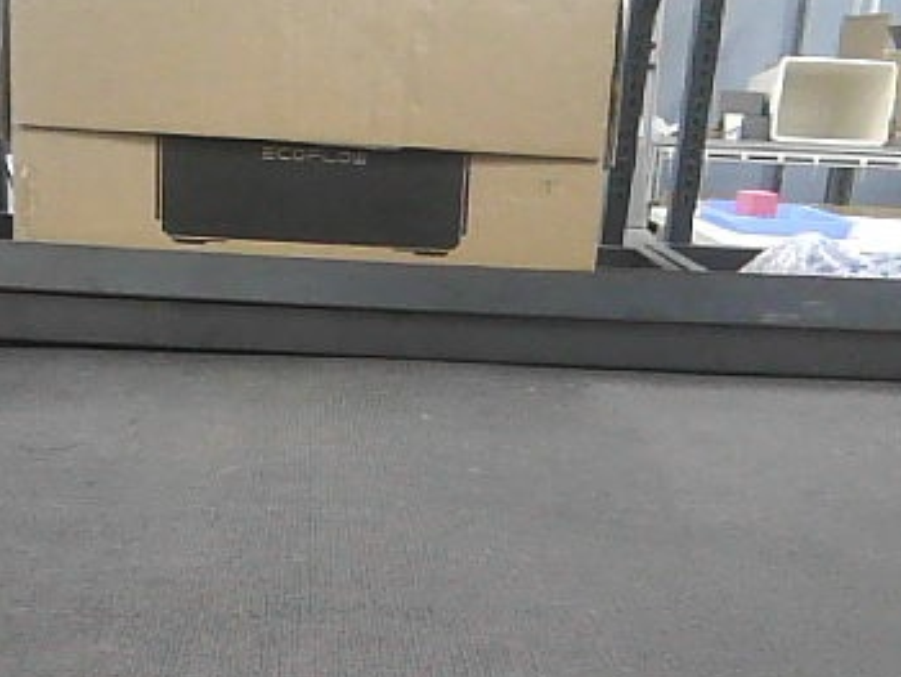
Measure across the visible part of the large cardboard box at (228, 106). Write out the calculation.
Physical size ≈ 45.9 cm
Endpoints: (8, 93), (612, 130)
Size in the image = sqrt((612 - 8)^2 + (130 - 93)^2) = 605 px
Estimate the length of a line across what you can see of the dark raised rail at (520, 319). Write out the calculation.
Physical size ≈ 7.3 cm
Endpoints: (519, 363), (523, 270)
Size in the image = sqrt((523 - 519)^2 + (363 - 270)^2) = 93 px
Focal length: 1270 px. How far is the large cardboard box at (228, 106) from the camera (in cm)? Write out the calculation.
Distance = focal length * physical size / size in the image = 1270 * 45.9 / 605 = 96.4 cm
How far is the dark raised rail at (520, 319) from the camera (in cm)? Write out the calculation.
Distance = focal length * physical size / size in the image = 1270 * 7.3 / 93 = 99.7 cm
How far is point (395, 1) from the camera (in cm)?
93.8
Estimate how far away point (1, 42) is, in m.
1.034
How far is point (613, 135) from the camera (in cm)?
100.1
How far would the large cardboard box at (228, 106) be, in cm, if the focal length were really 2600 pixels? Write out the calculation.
Distance = focal length * physical size / size in the image = 2600 * 45.9 / 605 = 197.3 cm
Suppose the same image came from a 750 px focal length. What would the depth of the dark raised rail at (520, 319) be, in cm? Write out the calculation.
Distance = focal length * physical size / size in the image = 750 * 7.3 / 93 = 58.9 cm
